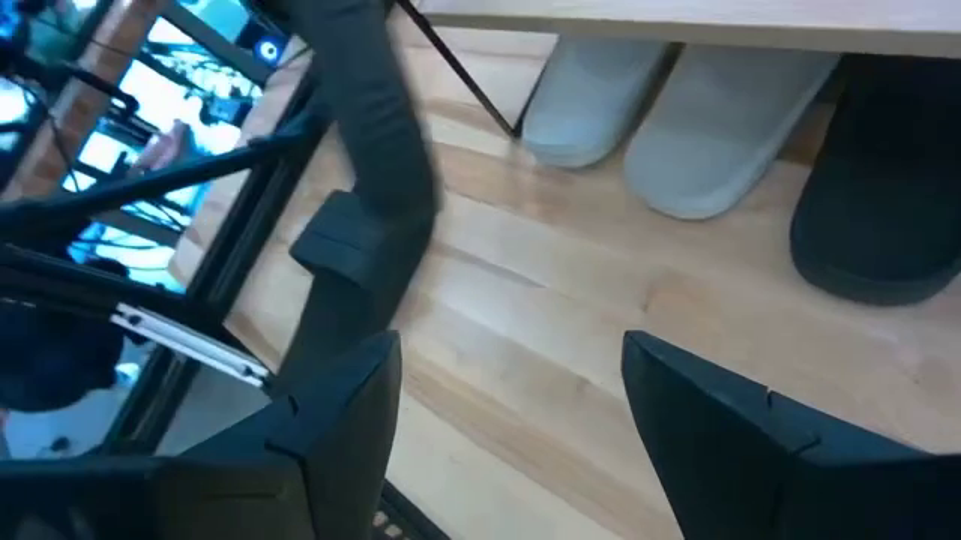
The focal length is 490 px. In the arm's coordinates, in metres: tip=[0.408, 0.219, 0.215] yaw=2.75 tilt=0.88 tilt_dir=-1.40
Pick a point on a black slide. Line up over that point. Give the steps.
Black slide: at (876, 227)
Going straight down, the gripper lands at: (704, 412)
Offset right in the picture: about 0.100 m
Offset up in the picture: about 0.088 m
Picture right, in the arm's axes = (cos(yaw), sin(yaw)) = (cos(2.75), sin(2.75)) = (-0.924, 0.382)
Picture up, in the arm's axes = (-sin(yaw), cos(yaw)) = (-0.382, -0.924)
Move = offset right * picture right + offset up * picture up = 0.100 * (-0.924, 0.382) + 0.088 * (-0.382, -0.924) = (-0.126, -0.043) m
New position = tip + move = (0.408, 0.219) + (-0.126, -0.043) = (0.282, 0.176) m
Distance to move = sqrt((-0.126)^2 + (-0.043)^2) = 0.133 m
Lined up before moving (within 0.02 m)? 0.133 >= 0.02, so no
